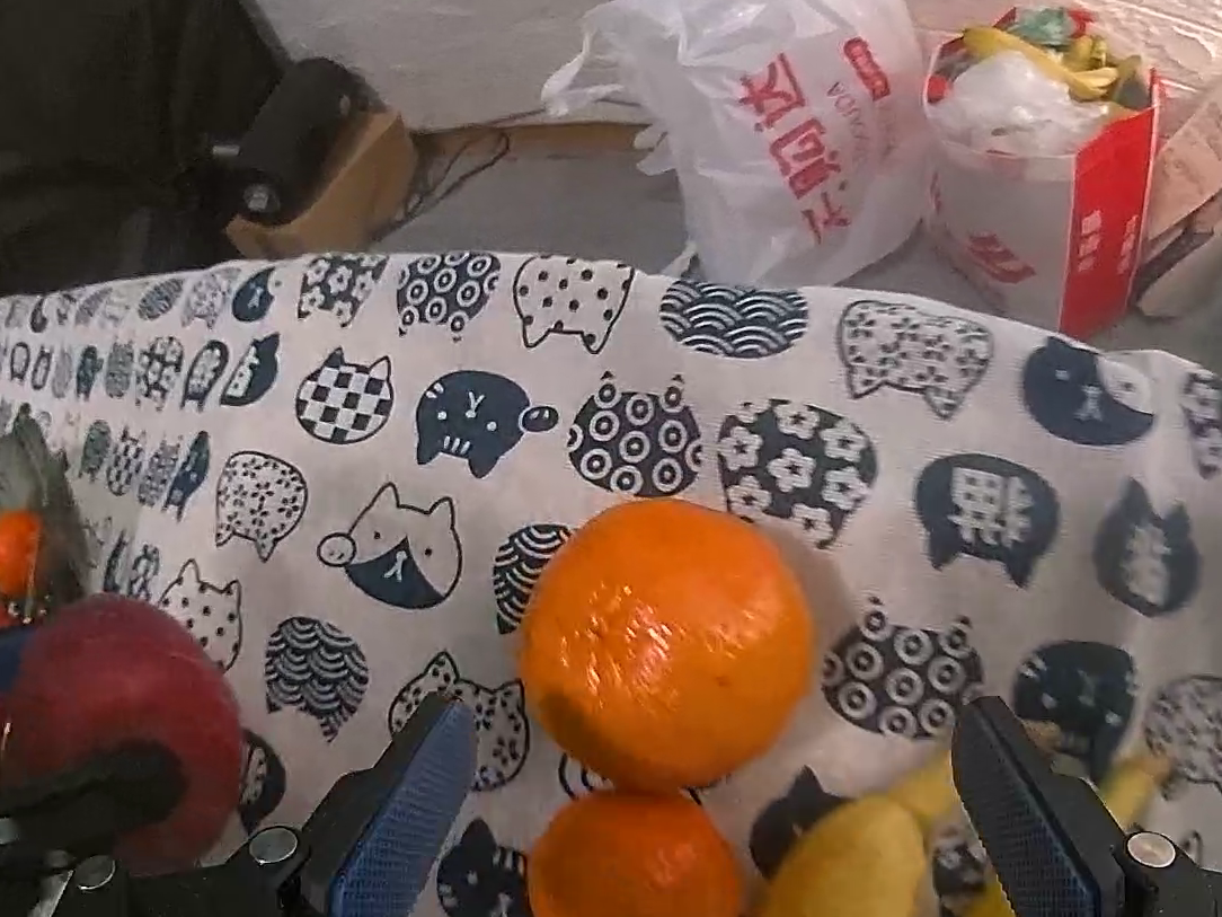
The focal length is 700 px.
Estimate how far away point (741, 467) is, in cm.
17.9
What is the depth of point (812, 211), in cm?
55.0
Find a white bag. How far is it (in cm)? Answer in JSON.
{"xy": [778, 76], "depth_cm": 46.7}
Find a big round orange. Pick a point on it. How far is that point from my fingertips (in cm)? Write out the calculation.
Where the fingertips would meet: at (720, 715), depth ≈ 12.9 cm
Big round orange: at (665, 636), depth ≈ 13.1 cm
Forward = object depth - fingertip depth = 13.1 - 12.9 = 0.2 cm
Right of the fingertips ≈ -1.0 cm
Down from the fingertips ≈ -1.5 cm
Total distance = sqrt(forward^2 + right^2 + down^2) = sqrt(0.2^2 + (-1.0)^2 + (-1.5)^2) = 1.8 cm
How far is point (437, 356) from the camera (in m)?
0.208
